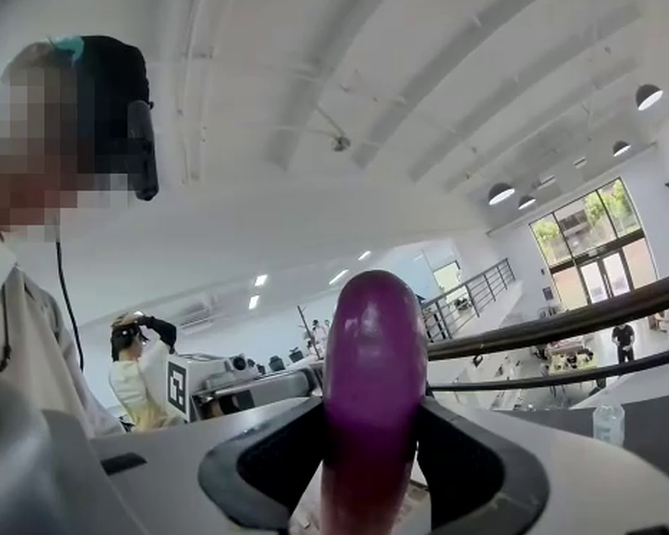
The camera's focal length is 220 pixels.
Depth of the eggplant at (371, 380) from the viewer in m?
0.08 m

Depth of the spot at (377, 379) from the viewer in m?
0.08 m

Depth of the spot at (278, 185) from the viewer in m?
2.75 m

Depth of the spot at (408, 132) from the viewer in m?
2.84 m

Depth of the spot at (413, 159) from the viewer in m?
3.54 m

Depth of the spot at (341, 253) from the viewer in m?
3.00 m

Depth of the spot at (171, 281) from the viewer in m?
1.85 m

